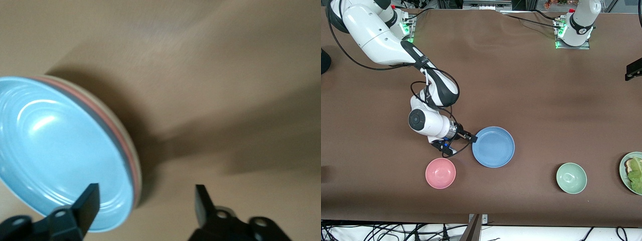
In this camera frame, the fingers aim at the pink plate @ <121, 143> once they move up.
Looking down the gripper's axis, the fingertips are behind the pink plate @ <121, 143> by 0.010 m.
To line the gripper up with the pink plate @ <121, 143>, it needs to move 0.024 m to the left.
